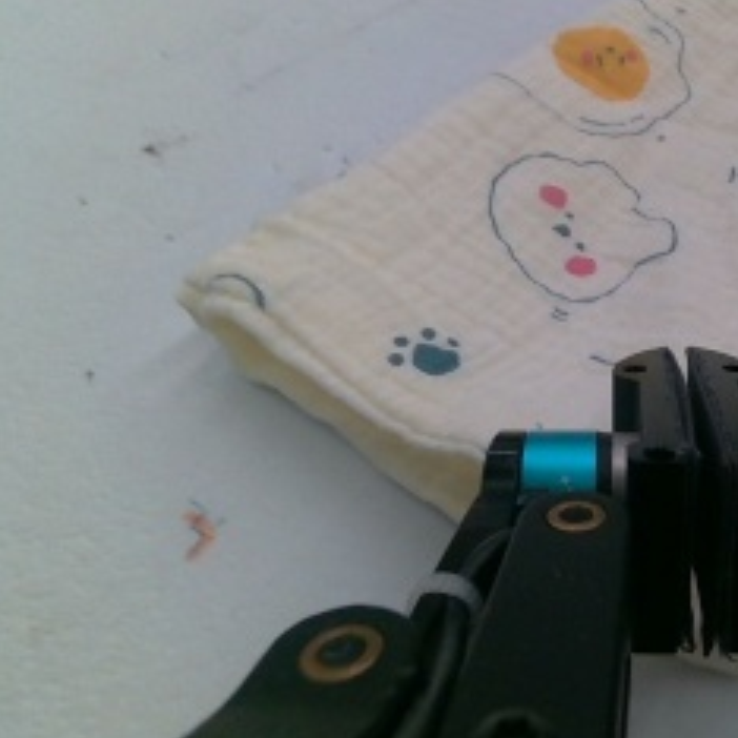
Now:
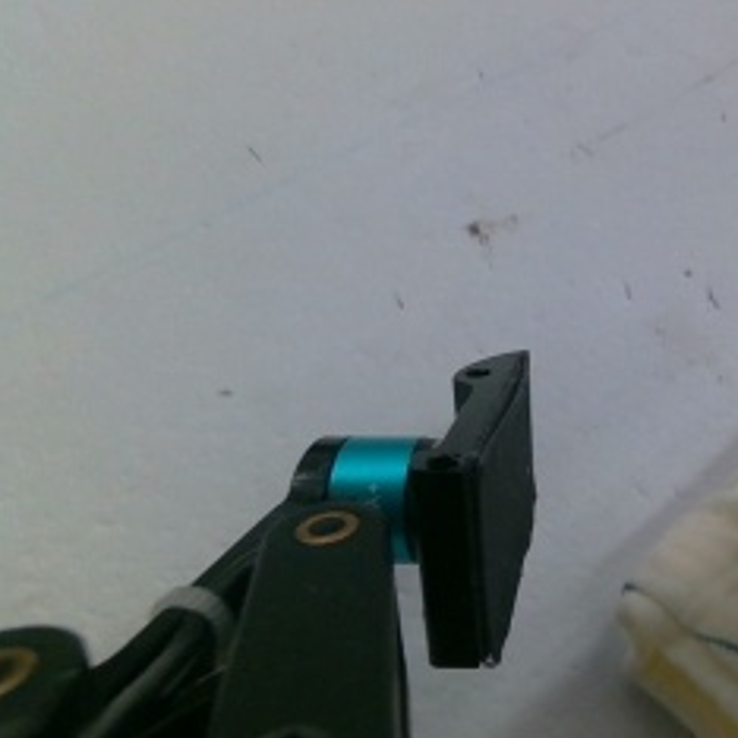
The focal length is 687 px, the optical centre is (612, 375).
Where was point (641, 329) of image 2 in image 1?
[278, 184]
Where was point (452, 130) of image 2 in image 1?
[135, 95]
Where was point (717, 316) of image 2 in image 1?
[340, 166]
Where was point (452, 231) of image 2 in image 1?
[130, 153]
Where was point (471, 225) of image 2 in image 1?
[147, 147]
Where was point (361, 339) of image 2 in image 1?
[56, 227]
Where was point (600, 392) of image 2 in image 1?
[242, 224]
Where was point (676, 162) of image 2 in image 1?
[317, 81]
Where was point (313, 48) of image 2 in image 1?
[19, 64]
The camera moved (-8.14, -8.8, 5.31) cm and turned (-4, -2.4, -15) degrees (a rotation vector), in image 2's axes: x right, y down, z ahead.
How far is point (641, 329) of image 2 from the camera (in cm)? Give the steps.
Match in image 1: (278, 184)
Lens distortion: small
Without the rotation = (278, 184) rotated by (4, 2.4, 15) degrees = (371, 58)
Parallax in y = 58 - 329 = -271 px
Pixels from centre = 58 - 375 = -317 px
Depth = (focal length · move down - pixels from centre · move ahead) / parallax = (687 · (-8.8) - (-317) · 5.31) / (-271) = (-6045.6 - (-1683.27)) / (-271) = -4362.33 / (-271) = 16.1 cm
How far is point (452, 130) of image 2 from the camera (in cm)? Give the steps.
Match in image 1: (135, 95)
Lens distortion: small
Without the rotation = (135, 95) rotated by (4, 2.4, 15) degrees = (254, -67)
Parallax in x = 254 - 452 = -198 px
Pixels from centre = 254 - 612 = -358 px
Depth = (focal length · move right - pixels from centre · move ahead) / parallax = (687 · (-8.14) - (-358) · 5.31) / (-198) = (-5592.18 - (-1900.98)) / (-198) = -3691.2 / (-198) = 18.6 cm
